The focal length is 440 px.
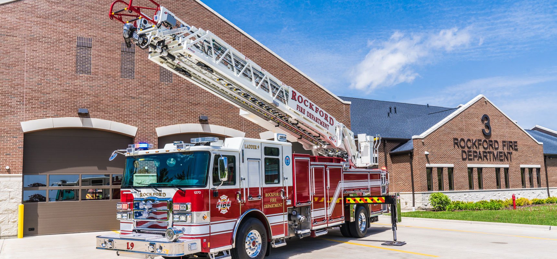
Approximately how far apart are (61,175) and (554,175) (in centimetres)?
3340

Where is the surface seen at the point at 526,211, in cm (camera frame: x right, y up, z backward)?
(1210, -400, -2130)

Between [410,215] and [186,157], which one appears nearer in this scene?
[186,157]

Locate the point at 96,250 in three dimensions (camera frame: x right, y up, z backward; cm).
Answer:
(-489, -325, -1171)

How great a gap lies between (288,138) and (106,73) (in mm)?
7462

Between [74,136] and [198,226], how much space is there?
33.4 feet

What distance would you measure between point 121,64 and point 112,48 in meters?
0.71

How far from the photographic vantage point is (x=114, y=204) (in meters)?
16.5

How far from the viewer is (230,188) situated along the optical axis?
340 inches

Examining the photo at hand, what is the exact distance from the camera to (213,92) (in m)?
11.0

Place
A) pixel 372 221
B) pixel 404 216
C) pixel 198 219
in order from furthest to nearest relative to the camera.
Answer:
pixel 404 216, pixel 372 221, pixel 198 219

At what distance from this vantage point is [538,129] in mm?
44594

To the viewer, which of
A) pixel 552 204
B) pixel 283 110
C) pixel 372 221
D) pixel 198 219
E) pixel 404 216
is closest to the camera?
pixel 198 219

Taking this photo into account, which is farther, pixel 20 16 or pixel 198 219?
pixel 20 16

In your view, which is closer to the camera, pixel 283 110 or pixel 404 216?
pixel 283 110

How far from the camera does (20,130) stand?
1496 cm

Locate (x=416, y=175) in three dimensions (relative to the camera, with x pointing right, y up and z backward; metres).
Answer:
(7.92, -2.65, -25.06)

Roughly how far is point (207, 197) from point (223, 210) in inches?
20.9

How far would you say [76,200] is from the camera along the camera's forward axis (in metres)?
15.9

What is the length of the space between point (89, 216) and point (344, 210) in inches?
373

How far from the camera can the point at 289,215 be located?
10.4m

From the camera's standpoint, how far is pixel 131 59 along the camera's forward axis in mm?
17141

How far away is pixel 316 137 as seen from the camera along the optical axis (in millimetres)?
13344
